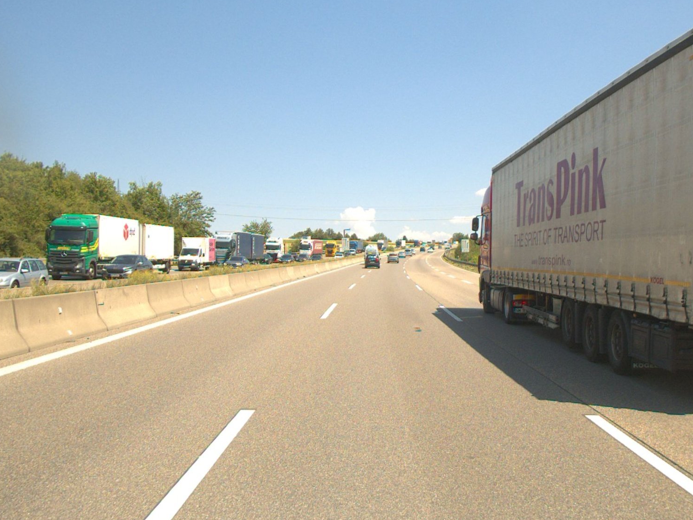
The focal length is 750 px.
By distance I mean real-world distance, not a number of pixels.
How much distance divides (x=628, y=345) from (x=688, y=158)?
291 cm

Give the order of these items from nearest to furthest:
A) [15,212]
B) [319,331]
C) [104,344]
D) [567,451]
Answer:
[567,451] → [104,344] → [319,331] → [15,212]

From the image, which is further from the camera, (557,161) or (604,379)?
(557,161)

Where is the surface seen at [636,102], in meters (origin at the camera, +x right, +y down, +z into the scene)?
(3.85, -1.99, 9.80)

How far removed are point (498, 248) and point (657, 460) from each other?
48.1 ft

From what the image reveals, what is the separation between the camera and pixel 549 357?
39.5 ft

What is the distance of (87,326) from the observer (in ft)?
47.9

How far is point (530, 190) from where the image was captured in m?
16.3

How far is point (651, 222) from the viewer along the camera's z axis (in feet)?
30.6

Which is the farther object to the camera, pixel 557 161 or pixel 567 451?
pixel 557 161

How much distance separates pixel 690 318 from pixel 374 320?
37.6 ft

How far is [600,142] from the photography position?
1138 cm

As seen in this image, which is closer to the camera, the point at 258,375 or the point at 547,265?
the point at 258,375

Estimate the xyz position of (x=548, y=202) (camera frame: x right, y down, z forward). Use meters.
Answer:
(4.01, -1.09, 14.72)

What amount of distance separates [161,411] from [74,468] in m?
2.12

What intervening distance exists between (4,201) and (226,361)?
76990 millimetres

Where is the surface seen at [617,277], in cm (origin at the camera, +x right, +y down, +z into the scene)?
(384, 23, 1049)

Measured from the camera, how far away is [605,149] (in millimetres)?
11262

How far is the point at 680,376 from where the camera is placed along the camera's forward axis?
29.3ft

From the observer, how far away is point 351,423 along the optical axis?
7.15m

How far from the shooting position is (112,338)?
1437 cm

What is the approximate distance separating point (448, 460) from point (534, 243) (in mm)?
10735

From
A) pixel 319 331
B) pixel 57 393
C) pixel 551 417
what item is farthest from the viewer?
pixel 319 331
